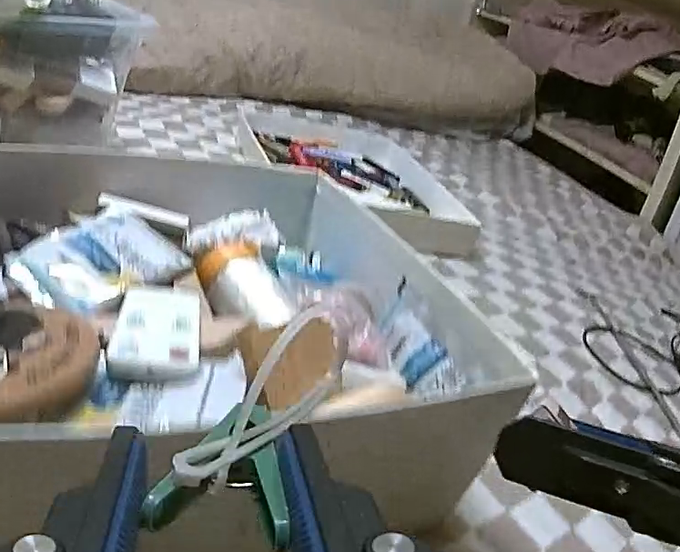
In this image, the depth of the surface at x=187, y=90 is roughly 98.4 centimeters.
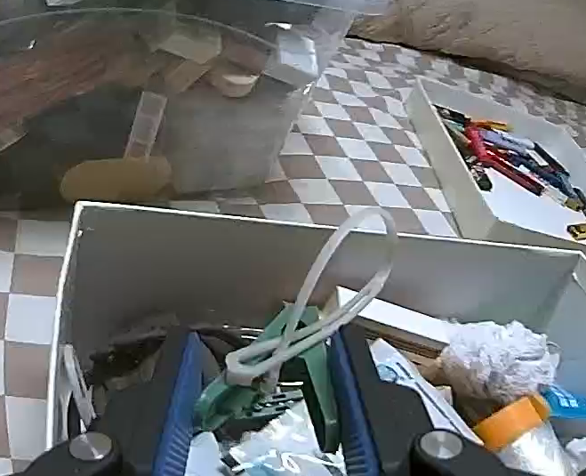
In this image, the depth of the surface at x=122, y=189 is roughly 40.0 centimeters.
